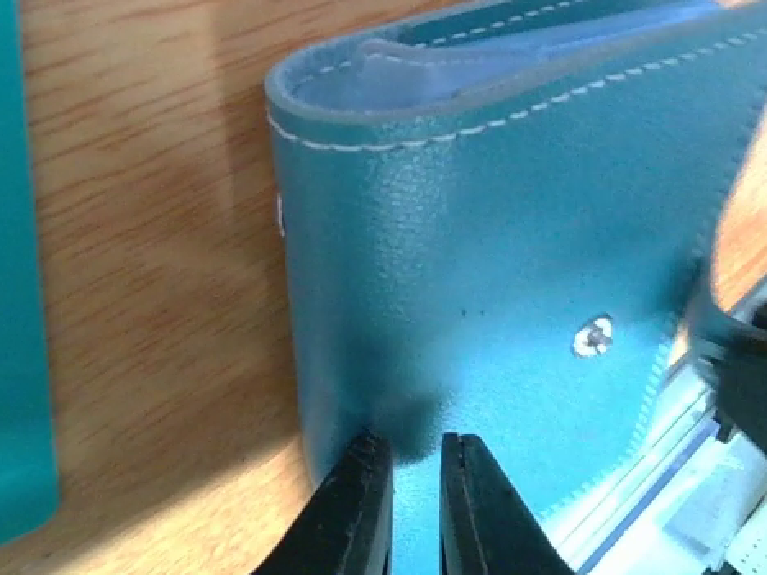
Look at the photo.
In this photo, is the gripper on the right or the left side of the card holder at pixel (508, 167)?

left

Quick question: up or down in the image to get the gripper away from the card holder at pixel (508, 167)?

down

